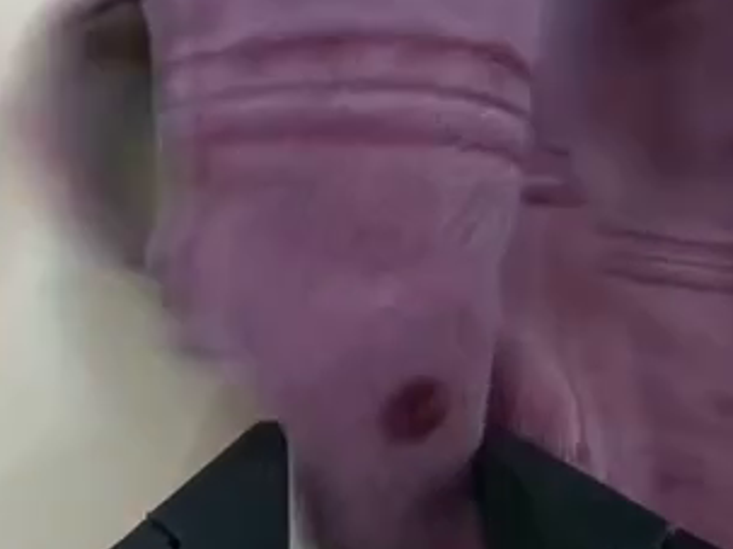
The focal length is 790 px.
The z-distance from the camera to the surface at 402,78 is 4.6 inches.
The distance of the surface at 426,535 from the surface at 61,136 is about 4.6 inches.
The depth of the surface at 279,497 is 3.4 inches.
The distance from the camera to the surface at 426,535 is 4.3 inches.
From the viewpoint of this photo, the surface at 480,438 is 4.2 inches away.
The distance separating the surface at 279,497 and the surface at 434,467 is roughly 1.1 inches.
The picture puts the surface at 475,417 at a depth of 4.3 inches.
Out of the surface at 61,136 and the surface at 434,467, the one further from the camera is the surface at 61,136.
